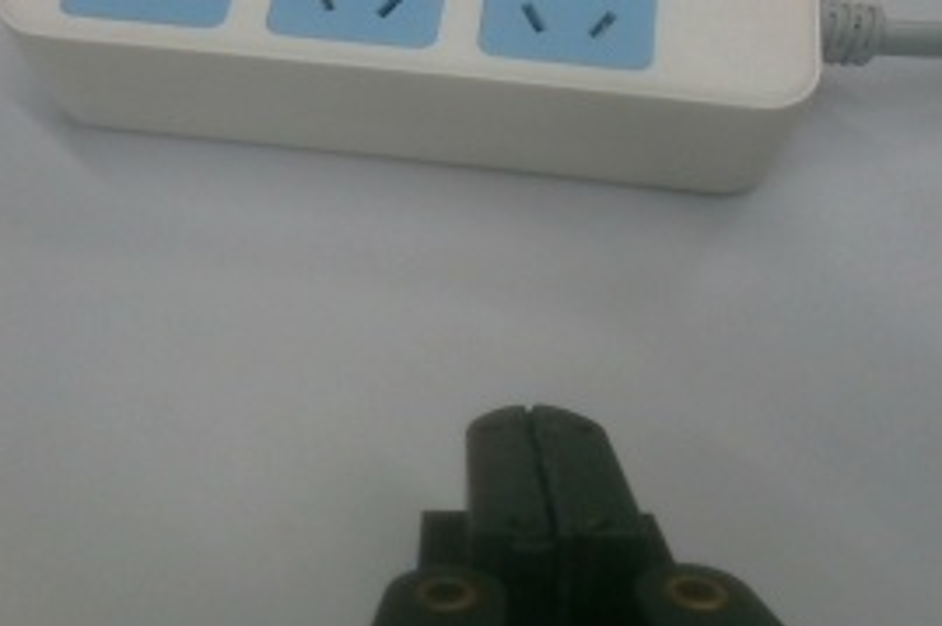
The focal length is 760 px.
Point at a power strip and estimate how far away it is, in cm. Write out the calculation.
Pixel: (628, 92)
Edges: (54, 96), (807, 96)
Apparent size = 807 - 54 = 753 px
Real size: about 15.9 cm
Distance = focal length * real size / apparent size = 760 * 15.9 / 753 = 16.0 cm
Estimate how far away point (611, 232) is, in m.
0.172
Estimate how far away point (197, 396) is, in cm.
15.9
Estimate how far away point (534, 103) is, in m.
0.153
